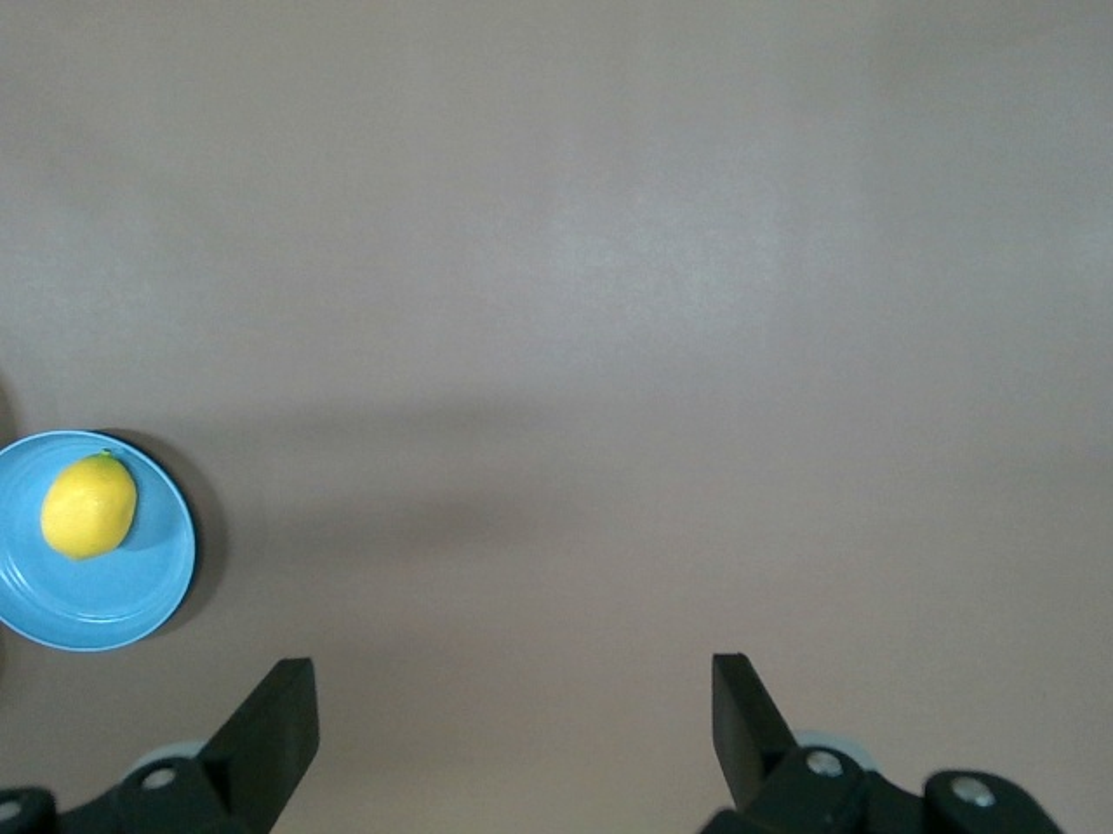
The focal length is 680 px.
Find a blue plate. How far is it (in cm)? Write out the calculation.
Position in the image: (139, 591)
Endpoints: (99, 433), (99, 650)
Size in pixels = 650 - 433 = 217 px
Actual size ~ 19.5 cm
Distance from the camera = focal length * actual size / size in pixels = 680 * 19.5 / 217 = 61.1 cm
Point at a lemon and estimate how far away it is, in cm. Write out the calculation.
Position in the image: (87, 503)
Endpoints: (58, 476), (123, 542)
Size in pixels = sqrt((123 - 58)**2 + (542 - 476)**2) = 93 px
Actual size ~ 7.2 cm
Distance from the camera = focal length * actual size / size in pixels = 680 * 7.2 / 93 = 52.6 cm
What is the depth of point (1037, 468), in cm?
61.6
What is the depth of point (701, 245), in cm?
58.3
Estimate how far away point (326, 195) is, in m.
0.570
